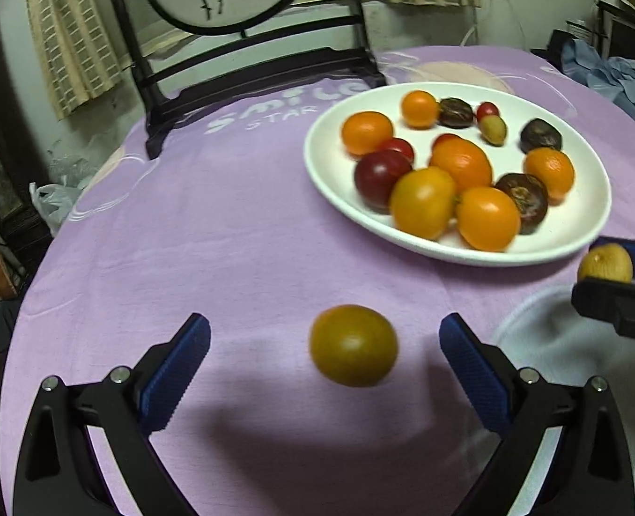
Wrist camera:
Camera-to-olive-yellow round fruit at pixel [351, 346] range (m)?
0.109 m

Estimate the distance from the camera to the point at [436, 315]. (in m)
0.140 m

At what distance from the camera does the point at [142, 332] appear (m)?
0.162 m

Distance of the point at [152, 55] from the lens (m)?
0.711 m

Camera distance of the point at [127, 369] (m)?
0.070 m

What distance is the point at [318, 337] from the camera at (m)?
0.116 m

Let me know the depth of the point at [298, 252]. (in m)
0.184 m

